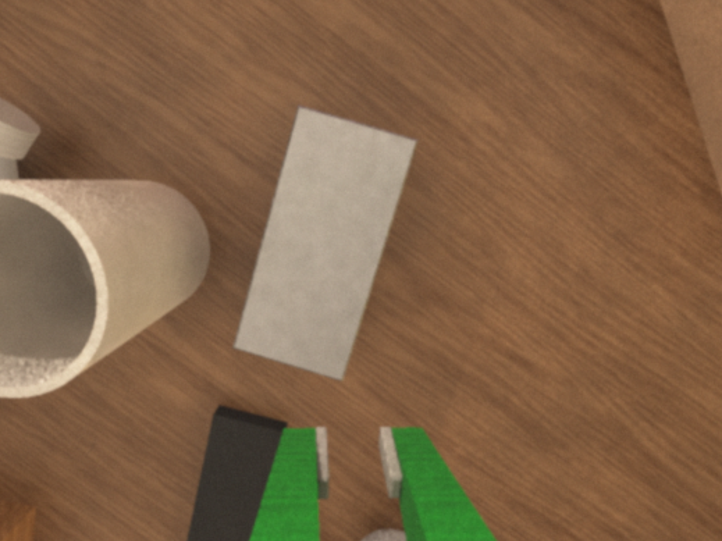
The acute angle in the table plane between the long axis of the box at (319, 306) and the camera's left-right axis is 73 degrees.
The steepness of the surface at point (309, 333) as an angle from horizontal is 0 degrees.
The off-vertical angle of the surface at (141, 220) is 0 degrees.
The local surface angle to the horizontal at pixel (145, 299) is 90 degrees.
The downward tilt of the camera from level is 80 degrees.
